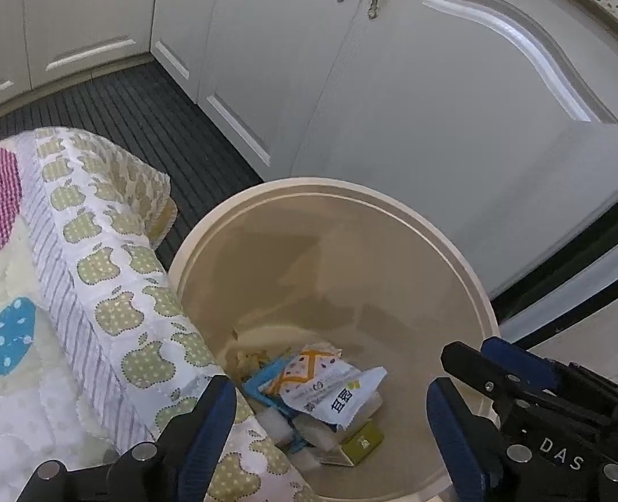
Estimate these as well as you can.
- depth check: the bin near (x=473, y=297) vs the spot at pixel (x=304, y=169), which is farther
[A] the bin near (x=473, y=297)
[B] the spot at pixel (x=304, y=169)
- B
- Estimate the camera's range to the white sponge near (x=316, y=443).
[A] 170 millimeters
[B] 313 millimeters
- B
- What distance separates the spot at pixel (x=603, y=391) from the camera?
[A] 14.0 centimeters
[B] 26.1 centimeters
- A
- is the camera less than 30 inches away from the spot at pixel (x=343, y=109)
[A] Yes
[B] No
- A
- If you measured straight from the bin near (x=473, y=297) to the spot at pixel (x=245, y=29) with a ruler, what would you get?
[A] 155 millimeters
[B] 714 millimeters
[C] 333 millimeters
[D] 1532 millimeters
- B
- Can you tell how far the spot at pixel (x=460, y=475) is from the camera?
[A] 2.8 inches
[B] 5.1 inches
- A
